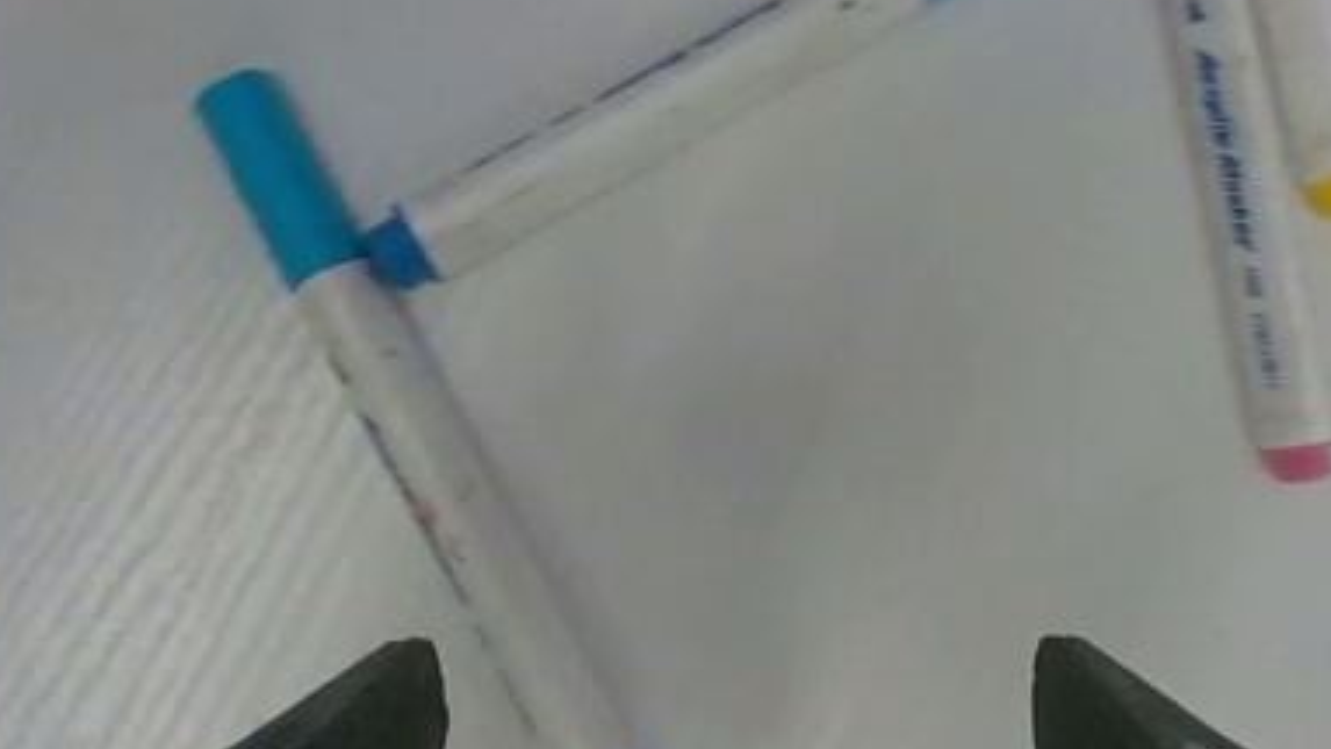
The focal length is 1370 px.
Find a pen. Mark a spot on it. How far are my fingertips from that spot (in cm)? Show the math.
Where the fingertips would meet: at (731, 675), depth ≈ 14.9 cm
Pen: at (371, 343), depth ≈ 20.1 cm
Ahead = object depth − fingertip depth = 20.1 − 14.9 = 5.2 cm
Right of the fingertips ≈ -5.4 cm
Down from the fingertips ≈ -4.2 cm
Distance = √(ahead² + right² + down²) = √(5.2² + (-5.4)² + (-4.2)²) = 8.6 cm
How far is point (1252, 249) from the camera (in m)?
0.219
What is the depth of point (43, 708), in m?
0.202
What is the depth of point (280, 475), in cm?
20.4
